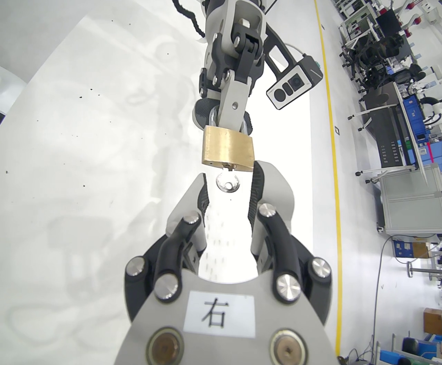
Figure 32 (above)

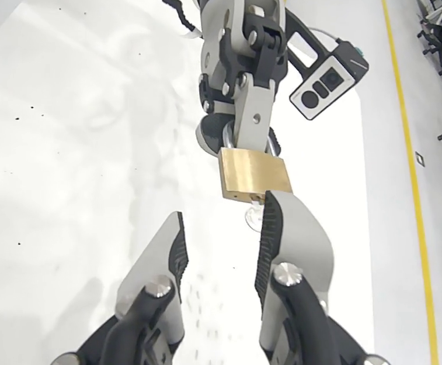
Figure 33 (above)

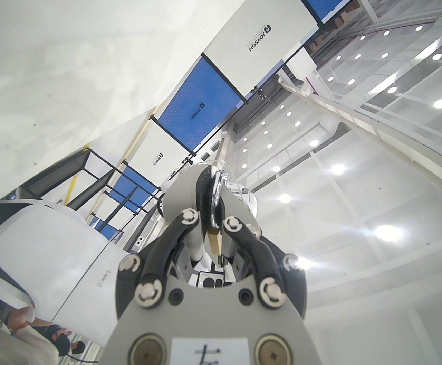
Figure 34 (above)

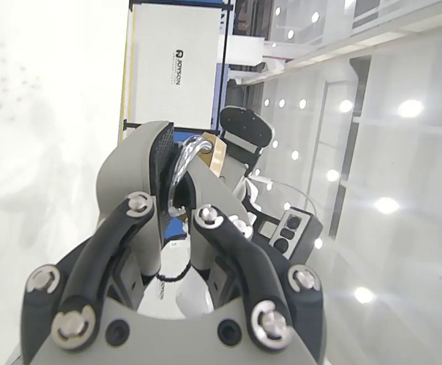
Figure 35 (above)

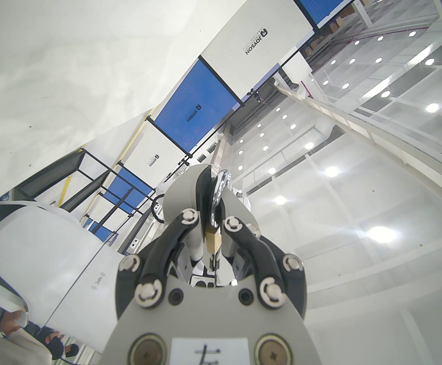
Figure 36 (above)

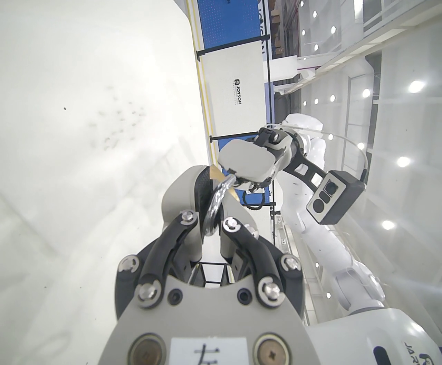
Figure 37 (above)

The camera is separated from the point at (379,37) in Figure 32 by 3.24 m.
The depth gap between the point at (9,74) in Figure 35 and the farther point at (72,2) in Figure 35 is 0.08 m.
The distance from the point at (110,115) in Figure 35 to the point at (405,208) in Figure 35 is 4.92 m.
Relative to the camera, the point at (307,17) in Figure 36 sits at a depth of 2.10 m.
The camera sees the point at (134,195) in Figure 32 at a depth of 0.24 m.
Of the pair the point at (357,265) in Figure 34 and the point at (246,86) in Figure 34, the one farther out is the point at (357,265) in Figure 34.
